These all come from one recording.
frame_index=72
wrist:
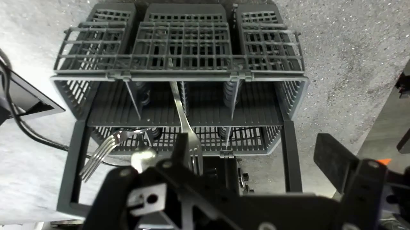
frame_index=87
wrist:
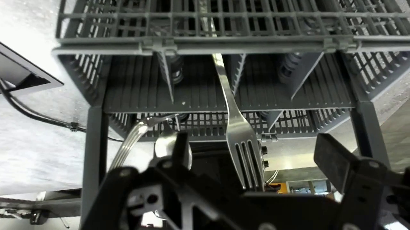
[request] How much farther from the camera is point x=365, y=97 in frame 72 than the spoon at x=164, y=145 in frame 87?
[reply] 5.8 inches
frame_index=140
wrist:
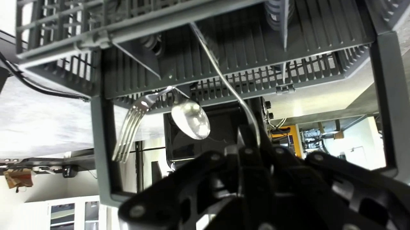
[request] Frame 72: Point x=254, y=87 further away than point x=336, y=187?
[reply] yes
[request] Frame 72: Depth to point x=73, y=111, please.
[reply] 9.3 inches
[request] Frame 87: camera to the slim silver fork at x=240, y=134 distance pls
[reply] 7.4 inches
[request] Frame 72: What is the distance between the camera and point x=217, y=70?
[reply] 7.7 inches
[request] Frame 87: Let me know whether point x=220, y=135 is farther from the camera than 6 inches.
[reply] yes
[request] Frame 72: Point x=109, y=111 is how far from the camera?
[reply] 10.3 inches
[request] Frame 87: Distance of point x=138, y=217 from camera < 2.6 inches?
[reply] no
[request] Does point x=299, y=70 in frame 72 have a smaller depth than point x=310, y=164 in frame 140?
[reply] no
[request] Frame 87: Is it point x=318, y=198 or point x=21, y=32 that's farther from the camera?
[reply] point x=21, y=32
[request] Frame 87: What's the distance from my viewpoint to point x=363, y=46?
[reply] 5.2 inches
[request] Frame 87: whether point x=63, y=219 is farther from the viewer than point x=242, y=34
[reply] yes
